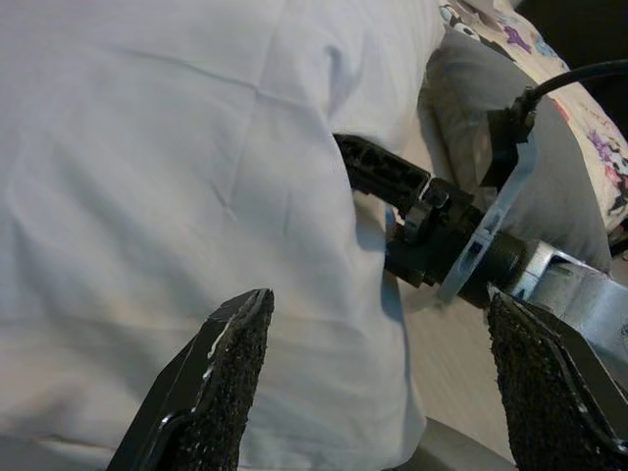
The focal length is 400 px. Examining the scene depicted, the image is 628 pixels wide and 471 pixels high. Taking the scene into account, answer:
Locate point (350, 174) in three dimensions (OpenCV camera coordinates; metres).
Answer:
(0.019, -0.038, 0.237)

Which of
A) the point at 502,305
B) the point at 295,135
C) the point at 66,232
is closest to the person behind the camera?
the point at 502,305

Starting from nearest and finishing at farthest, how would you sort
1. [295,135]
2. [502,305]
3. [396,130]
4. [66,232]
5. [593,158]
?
[502,305]
[66,232]
[295,135]
[396,130]
[593,158]

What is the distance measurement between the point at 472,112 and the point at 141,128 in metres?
0.501

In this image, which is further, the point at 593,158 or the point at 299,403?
the point at 593,158

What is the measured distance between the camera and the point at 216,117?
0.607ft

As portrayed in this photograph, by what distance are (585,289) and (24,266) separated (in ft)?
0.856

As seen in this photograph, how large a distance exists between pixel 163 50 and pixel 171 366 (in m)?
0.163

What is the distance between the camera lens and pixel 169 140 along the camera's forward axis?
17.4 cm

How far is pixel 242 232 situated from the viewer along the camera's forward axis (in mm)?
172

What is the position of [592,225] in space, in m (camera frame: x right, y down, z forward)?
(0.392, -0.019, 0.570)

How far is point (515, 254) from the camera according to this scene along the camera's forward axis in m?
0.224

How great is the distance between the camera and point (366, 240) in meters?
0.218

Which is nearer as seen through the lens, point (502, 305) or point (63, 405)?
point (502, 305)

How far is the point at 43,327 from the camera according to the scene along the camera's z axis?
0.158 meters

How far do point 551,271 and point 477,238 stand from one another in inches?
1.76

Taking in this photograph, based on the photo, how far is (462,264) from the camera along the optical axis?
0.220 m

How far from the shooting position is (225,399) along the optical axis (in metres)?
0.081

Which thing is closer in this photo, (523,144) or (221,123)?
(221,123)

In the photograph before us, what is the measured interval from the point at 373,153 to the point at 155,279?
139mm

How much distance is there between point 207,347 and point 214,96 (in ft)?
0.472

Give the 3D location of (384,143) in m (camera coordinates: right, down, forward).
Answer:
(0.042, -0.059, 0.251)

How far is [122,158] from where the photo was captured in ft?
0.552
